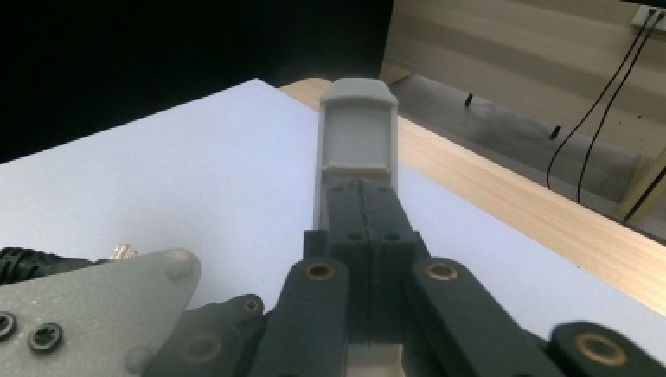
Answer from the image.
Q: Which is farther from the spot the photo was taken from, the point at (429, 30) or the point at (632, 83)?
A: the point at (429, 30)
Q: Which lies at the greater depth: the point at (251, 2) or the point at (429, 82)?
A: the point at (429, 82)
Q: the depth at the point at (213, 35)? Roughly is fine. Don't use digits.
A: twenty-eight inches
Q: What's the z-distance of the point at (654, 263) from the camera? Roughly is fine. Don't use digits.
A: twelve inches
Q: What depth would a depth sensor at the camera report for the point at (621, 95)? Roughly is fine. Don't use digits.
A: forty-four inches
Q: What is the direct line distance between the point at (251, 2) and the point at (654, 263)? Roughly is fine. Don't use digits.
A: twenty-nine inches
